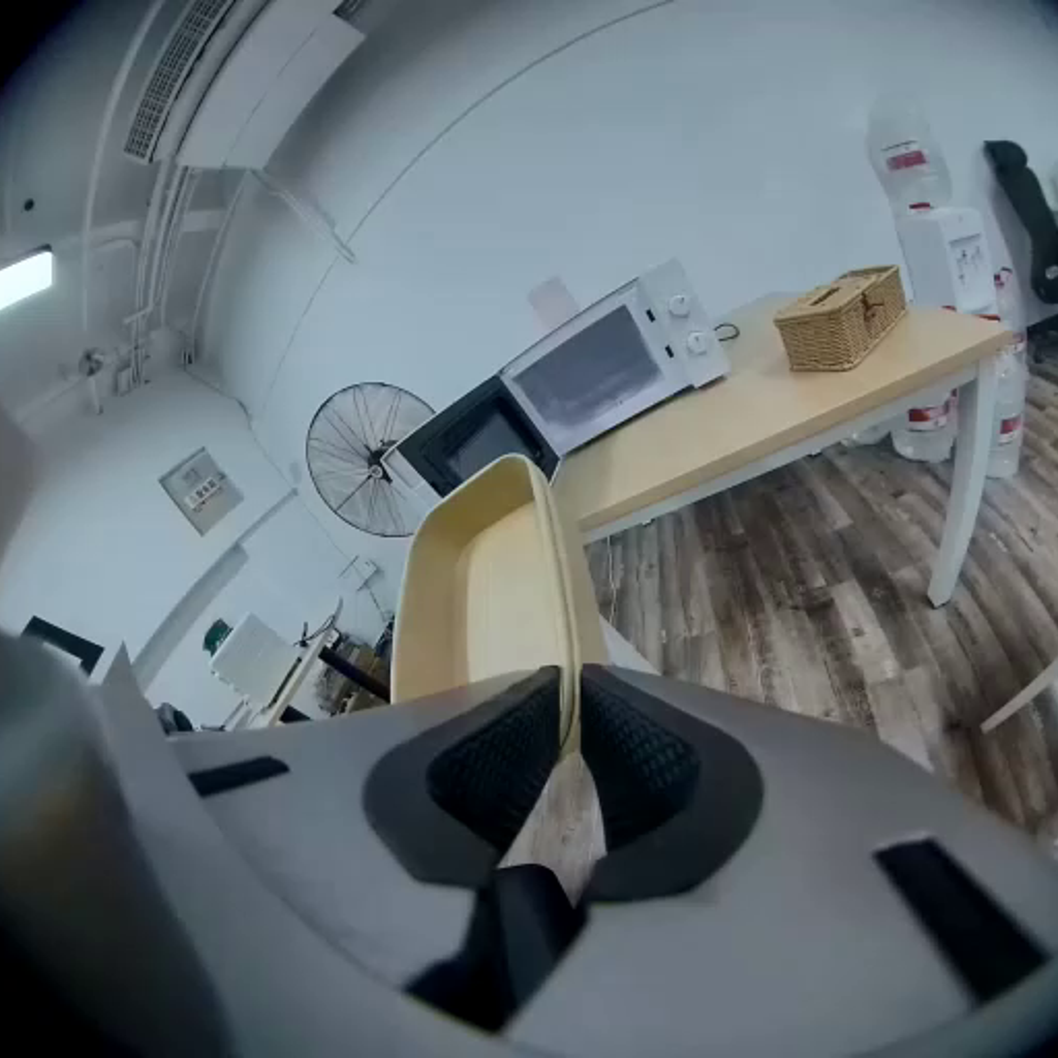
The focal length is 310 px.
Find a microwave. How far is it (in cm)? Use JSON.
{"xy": [645, 344], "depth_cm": 60.7}
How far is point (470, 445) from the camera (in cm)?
53.1
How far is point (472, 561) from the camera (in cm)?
23.3
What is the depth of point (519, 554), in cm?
21.0
